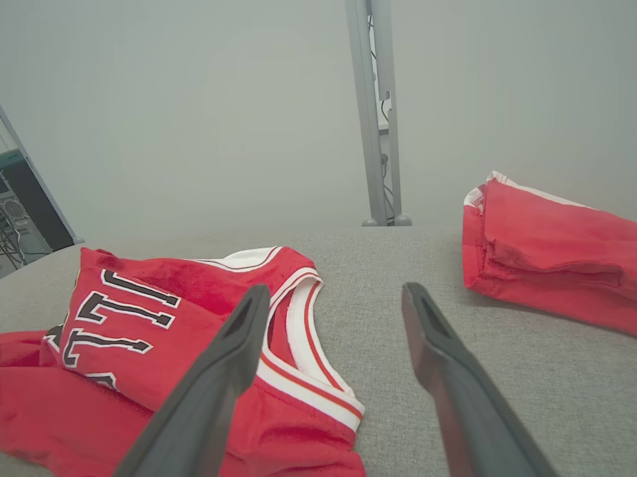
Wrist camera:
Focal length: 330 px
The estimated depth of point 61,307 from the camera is 15.7 inches.
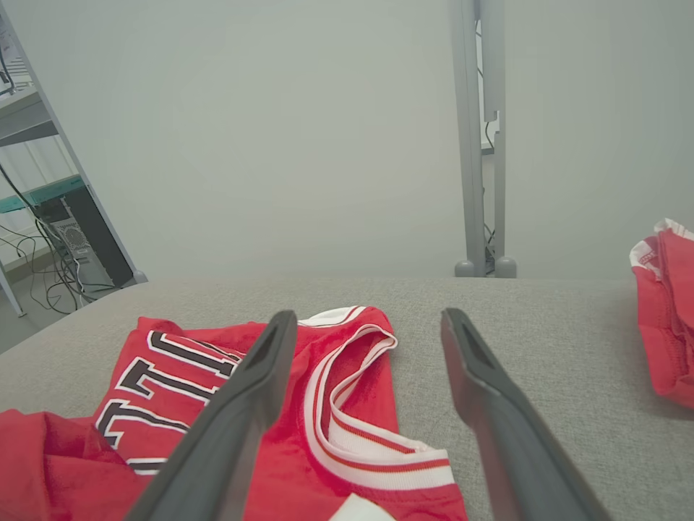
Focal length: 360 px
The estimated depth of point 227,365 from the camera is 8.9 inches.
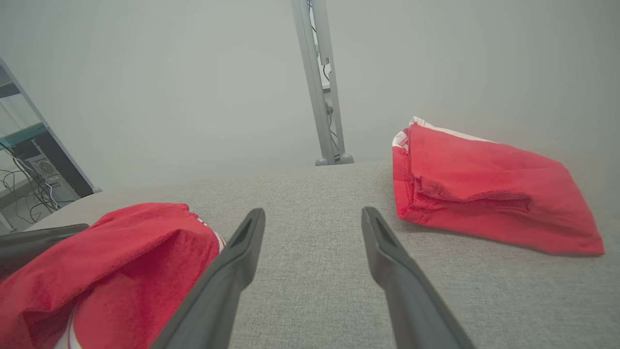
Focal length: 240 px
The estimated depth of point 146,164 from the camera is 33.9 inches.
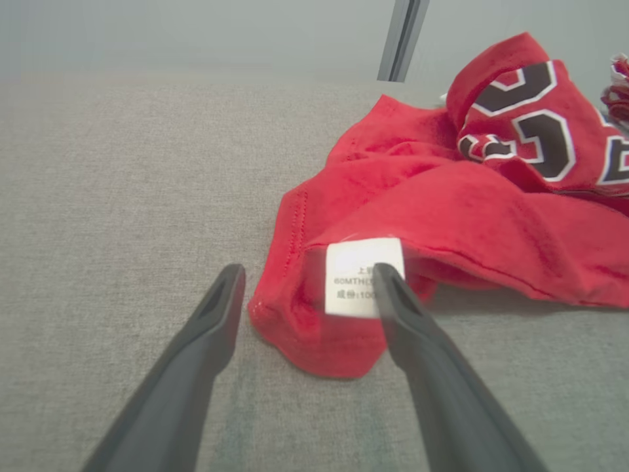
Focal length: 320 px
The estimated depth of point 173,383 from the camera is 2.5 inches.
